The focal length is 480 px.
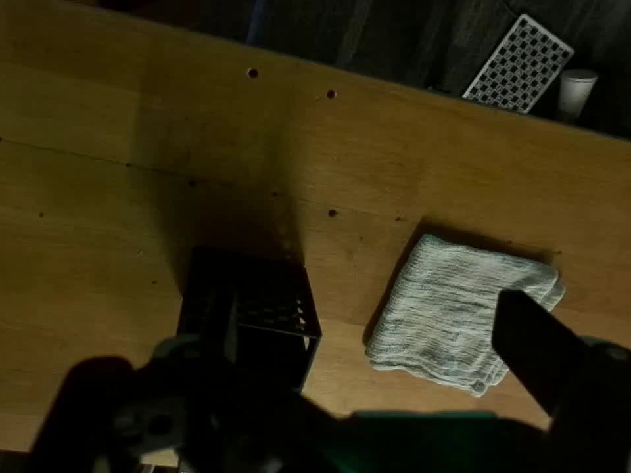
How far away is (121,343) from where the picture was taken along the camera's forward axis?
1.943ft

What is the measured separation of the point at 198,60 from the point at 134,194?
0.157 meters

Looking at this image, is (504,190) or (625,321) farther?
(625,321)

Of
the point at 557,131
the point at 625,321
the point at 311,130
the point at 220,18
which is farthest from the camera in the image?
the point at 220,18

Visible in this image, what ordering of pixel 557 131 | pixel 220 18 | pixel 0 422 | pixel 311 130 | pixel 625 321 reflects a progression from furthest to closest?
pixel 220 18 → pixel 625 321 → pixel 0 422 → pixel 557 131 → pixel 311 130

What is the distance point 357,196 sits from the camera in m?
0.546

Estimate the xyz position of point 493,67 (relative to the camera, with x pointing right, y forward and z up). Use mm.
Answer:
(495, 1396, 471)

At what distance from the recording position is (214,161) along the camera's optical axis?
1.656 ft

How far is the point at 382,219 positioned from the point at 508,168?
0.148 m

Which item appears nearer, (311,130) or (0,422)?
(311,130)

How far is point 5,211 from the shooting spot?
0.496 metres

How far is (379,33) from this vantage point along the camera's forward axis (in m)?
1.316

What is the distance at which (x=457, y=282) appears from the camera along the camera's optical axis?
60.9 cm

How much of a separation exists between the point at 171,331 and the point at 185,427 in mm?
509

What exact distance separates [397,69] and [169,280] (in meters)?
1.038

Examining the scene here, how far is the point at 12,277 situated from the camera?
20.89 inches

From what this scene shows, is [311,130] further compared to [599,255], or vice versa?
[599,255]

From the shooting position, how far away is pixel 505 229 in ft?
1.949

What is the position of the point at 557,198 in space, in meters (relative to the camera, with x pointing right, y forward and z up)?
(0.279, 0.584, 0.045)

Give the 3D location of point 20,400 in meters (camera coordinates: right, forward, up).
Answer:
(-0.392, 0.610, -0.218)

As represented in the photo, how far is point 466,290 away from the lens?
0.617 meters

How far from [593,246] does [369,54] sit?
0.899 metres

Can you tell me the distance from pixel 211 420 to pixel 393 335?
55.2 centimetres
